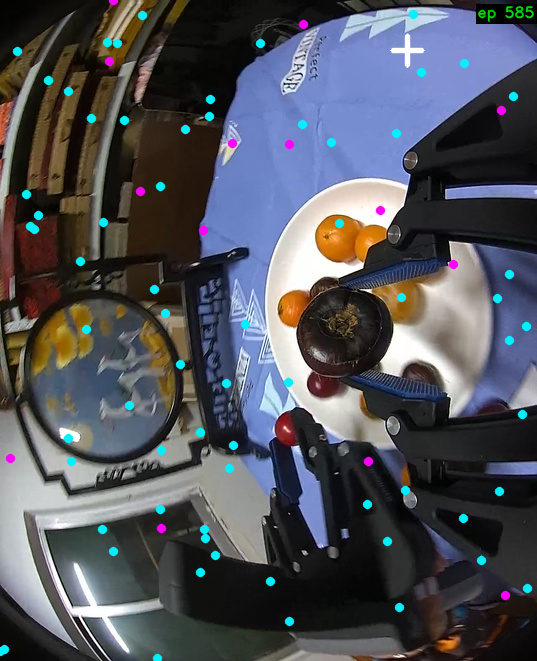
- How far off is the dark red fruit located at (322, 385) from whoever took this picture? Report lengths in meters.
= 0.26
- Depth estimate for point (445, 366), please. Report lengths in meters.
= 0.18
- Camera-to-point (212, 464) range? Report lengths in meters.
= 1.25
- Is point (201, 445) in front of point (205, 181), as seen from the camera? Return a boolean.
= True
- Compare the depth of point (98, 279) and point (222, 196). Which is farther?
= point (222, 196)
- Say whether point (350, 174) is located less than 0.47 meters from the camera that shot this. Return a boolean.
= True
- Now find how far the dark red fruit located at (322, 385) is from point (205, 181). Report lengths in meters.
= 1.01
